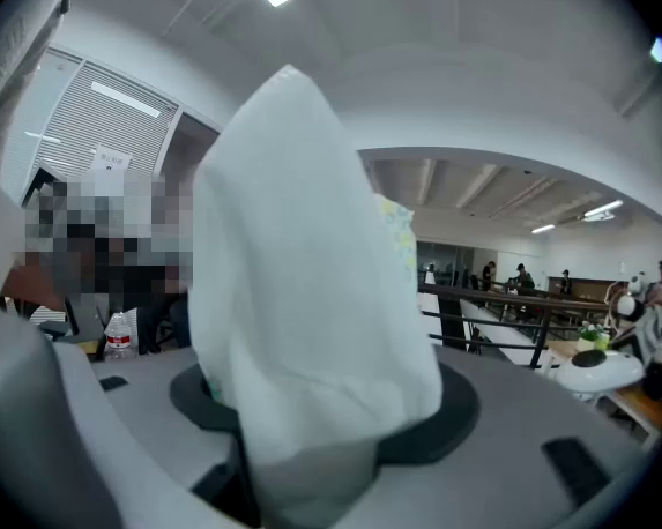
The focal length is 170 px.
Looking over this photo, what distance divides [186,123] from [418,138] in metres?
1.997

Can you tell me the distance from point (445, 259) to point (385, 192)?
9.570 ft

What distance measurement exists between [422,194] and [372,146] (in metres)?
4.396

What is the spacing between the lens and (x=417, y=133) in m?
1.079

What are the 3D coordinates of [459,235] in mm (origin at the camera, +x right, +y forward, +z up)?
(4048, 4782, 867)

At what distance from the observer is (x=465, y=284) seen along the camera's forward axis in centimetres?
488.4

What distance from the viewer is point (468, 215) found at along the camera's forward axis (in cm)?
464.6

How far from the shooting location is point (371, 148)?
4.003 ft

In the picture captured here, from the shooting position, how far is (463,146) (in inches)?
37.21

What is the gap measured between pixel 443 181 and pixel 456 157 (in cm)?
349.3

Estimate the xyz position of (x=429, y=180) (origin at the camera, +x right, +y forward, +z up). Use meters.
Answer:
(2.518, 3.823, 2.078)

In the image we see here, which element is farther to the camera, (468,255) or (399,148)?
(468,255)

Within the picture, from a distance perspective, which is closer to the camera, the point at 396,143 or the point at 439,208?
the point at 396,143

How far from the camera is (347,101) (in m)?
1.328

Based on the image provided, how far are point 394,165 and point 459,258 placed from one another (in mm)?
3674

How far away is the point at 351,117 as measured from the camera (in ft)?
4.280

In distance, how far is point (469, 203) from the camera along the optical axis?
428.9 centimetres

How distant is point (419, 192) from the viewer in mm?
4609

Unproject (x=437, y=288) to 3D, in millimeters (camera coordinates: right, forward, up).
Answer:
(749, 1132, -174)

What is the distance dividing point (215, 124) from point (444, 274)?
257.34 inches

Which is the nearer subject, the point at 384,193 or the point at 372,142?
the point at 372,142
